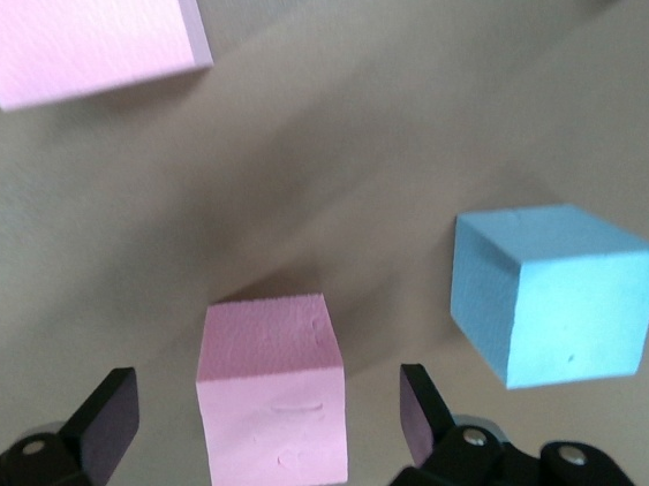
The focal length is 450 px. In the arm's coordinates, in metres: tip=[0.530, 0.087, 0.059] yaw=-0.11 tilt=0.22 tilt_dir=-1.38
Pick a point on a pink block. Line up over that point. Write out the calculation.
Pink block: at (271, 376)
Where the gripper would land: (267, 288)
Error right in the image ≈ 0.001 m
Error up in the image ≈ -0.008 m
Image right, in the arm's axes = (cos(yaw), sin(yaw)) = (cos(-0.11), sin(-0.11)) = (0.994, -0.110)
Image up, in the arm's axes = (-sin(yaw), cos(yaw)) = (0.110, 0.994)
Move = error right × image right + error up × image up = 0.001 × (0.994, -0.110) + (-0.008) × (0.110, 0.994) = (0.000, -0.008) m
New position = tip + move = (0.530, 0.087) + (0.000, -0.008) = (0.530, 0.079) m
Distance to move = √(0.000² + (-0.008)²) = 0.008 m
Lined up before moving (within 0.02 m)? 0.008 < 0.02, so yes
